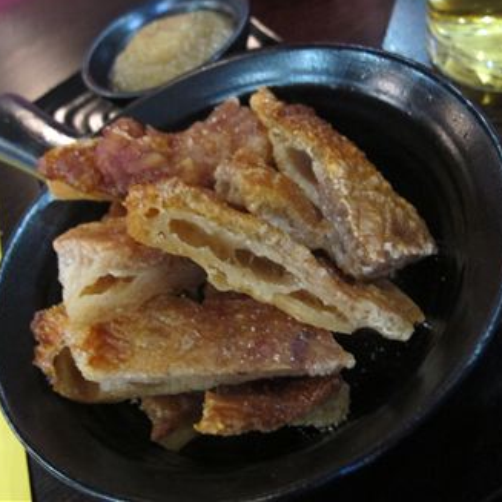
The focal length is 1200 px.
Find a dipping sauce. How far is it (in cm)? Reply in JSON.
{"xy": [169, 49], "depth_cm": 43.9}
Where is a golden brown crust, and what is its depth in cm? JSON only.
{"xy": [189, 347], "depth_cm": 31.1}
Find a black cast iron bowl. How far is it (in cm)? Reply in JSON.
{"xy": [154, 11], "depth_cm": 45.6}
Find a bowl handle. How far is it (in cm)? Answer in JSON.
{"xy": [17, 132], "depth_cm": 38.9}
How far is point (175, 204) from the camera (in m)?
0.309
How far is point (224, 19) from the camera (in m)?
0.439
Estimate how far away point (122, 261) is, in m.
0.321
